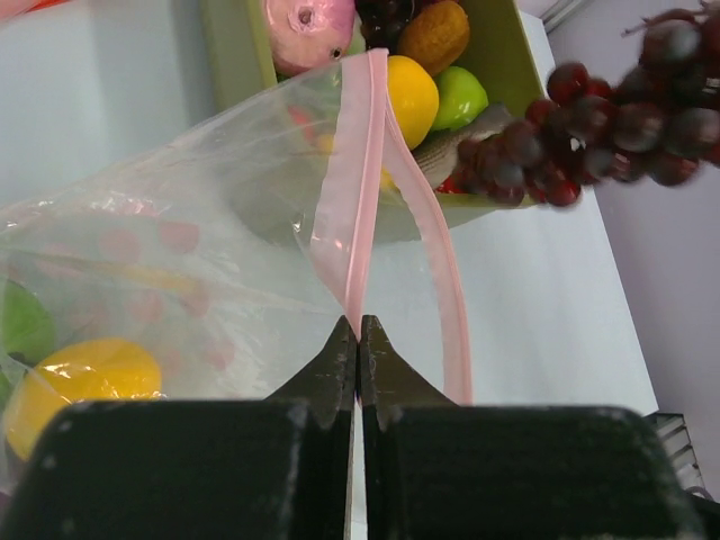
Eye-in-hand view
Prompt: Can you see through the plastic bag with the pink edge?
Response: Yes, it's see-through

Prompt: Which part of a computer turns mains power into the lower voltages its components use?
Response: The power supply

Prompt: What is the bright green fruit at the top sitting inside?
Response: An olive-green tub

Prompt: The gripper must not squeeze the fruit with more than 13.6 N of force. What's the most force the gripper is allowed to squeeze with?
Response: 13.6 N

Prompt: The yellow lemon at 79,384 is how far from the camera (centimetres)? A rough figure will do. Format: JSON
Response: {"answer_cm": 25}

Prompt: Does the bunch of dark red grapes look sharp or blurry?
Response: Blurry

